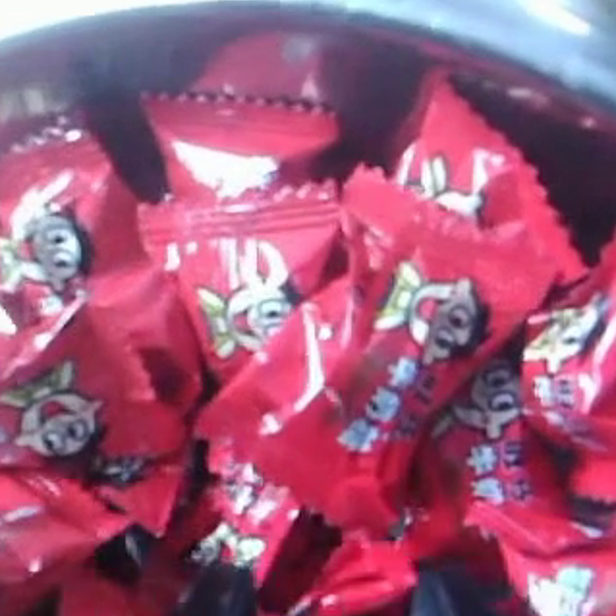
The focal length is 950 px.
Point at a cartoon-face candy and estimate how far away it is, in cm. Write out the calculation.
Pixel: (443, 315)
Opposite edges: (388, 295), (484, 337)
Span in pixels = √((484 − 388)² + (337 − 295)²) = 105 px
Real span ≈ 1.4 cm
Depth = focal length × real span / span in pixels = 950 × 1.4 / 105 = 12.7 cm
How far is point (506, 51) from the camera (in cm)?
11.2
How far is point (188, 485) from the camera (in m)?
0.143
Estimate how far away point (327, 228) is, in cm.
12.8
